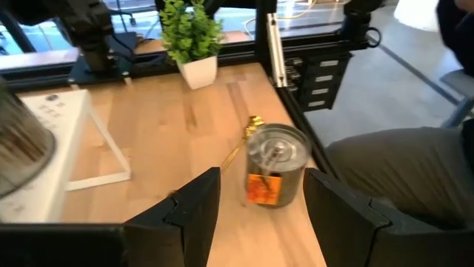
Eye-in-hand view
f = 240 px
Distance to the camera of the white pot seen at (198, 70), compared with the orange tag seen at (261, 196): farther.
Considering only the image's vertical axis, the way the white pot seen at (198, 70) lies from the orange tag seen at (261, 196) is up.
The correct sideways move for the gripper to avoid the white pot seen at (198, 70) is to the right.
